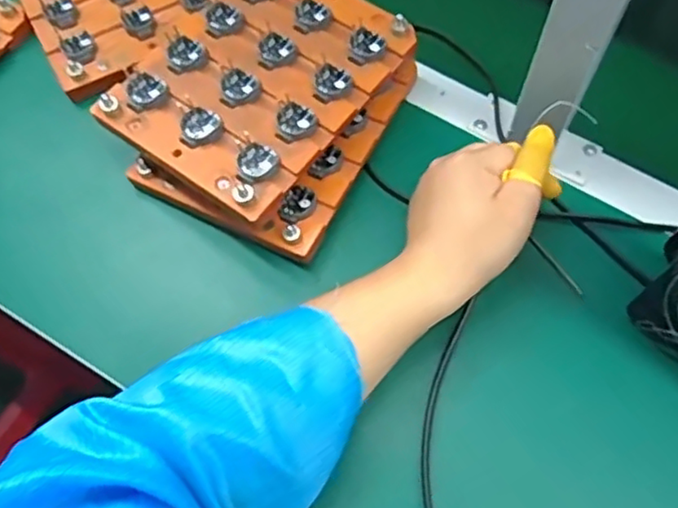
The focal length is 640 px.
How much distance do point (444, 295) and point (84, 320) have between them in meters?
0.250

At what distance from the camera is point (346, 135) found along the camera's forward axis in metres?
0.476

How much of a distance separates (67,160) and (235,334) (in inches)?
8.82

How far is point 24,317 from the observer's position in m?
0.455

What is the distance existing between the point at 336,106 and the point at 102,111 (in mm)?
159

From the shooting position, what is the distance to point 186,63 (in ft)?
1.535

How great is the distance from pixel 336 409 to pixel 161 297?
0.559 feet

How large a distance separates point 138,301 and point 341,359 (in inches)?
6.89

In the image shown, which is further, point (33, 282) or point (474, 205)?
point (33, 282)

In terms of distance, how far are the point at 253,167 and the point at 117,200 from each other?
128mm

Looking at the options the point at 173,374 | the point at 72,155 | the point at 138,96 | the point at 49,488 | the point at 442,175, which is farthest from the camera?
the point at 72,155

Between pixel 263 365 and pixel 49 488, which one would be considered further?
pixel 263 365

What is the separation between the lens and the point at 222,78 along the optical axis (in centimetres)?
45.7

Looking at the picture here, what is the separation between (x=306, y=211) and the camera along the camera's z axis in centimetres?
45.6

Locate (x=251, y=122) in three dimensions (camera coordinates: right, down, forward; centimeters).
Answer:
(-5.9, -9.0, 44.6)

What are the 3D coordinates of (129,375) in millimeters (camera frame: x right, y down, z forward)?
(-140, 82, 440)

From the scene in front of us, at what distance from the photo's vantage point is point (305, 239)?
1.468 ft

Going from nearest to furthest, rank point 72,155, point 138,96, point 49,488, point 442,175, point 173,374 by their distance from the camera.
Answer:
1. point 49,488
2. point 173,374
3. point 442,175
4. point 138,96
5. point 72,155

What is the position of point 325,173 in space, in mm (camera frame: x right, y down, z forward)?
(-9, -58, 466)

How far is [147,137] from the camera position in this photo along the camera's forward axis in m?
0.448

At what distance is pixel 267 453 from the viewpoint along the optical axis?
0.348 meters

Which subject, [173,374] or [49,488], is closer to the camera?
[49,488]

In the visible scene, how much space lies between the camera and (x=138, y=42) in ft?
1.723
